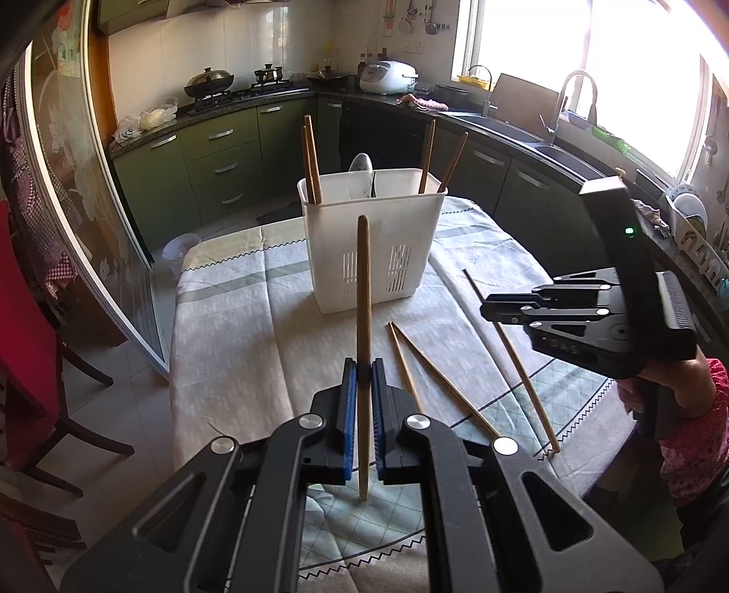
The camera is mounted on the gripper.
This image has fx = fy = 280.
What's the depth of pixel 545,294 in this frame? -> The depth is 201 millimetres.
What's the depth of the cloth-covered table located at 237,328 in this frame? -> The depth is 332 millimetres.
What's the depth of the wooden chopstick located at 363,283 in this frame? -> The depth is 139 millimetres.
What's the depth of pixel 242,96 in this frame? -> The depth is 1289 millimetres.
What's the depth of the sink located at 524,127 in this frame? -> The depth is 1017 millimetres.
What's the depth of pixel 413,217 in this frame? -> The depth is 271 millimetres.
